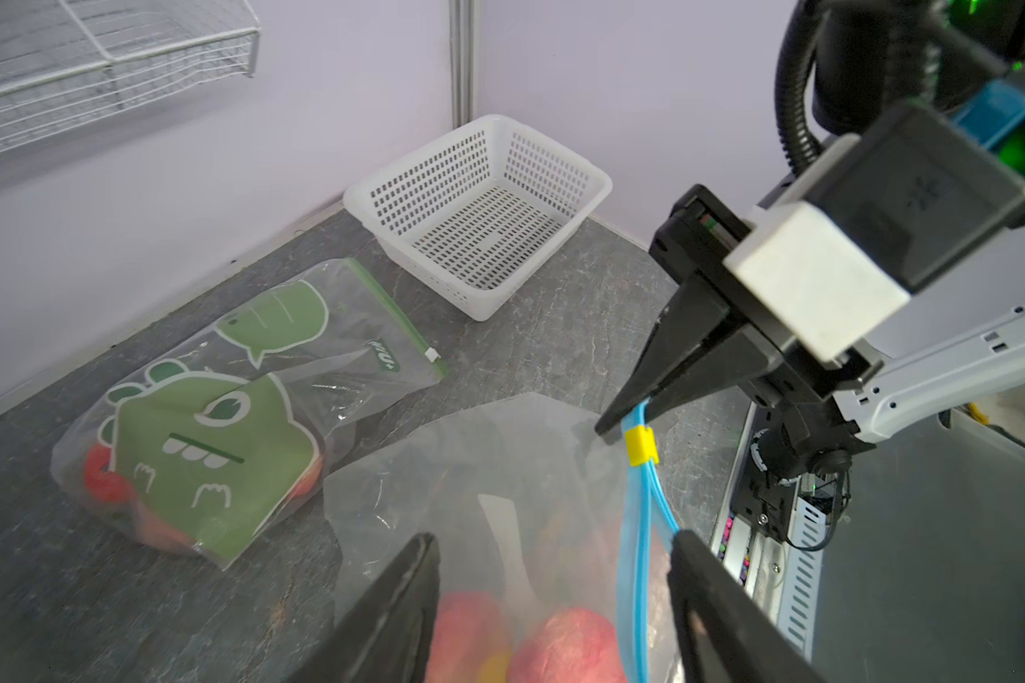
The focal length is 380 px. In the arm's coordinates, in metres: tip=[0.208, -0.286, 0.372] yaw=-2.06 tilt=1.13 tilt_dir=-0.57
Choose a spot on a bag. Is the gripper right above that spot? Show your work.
Bag: pixel (203, 449)
Going straight down, the gripper lands at: (487, 627)
Gap right in the picture ≈ -0.265 m
Gap up in the picture ≈ 0.115 m
Picture right, in the arm's axes = (cos(yaw), sin(yaw)) = (cos(-2.06), sin(-2.06)) = (-0.470, -0.883)
Picture up, in the arm's axes = (-sin(yaw), cos(yaw)) = (0.883, -0.470)
Move = gap right * picture right + gap up * picture up = -0.265 * (-0.470, -0.883) + 0.115 * (0.883, -0.470) = (0.226, 0.180) m
Goal = tip + move = (0.208, -0.286) + (0.226, 0.180) = (0.434, -0.106) m
Distance to move = sqrt(0.226^2 + 0.180^2) = 0.289 m
Lined up (within 0.02 m)? 0.289 >= 0.02, so no
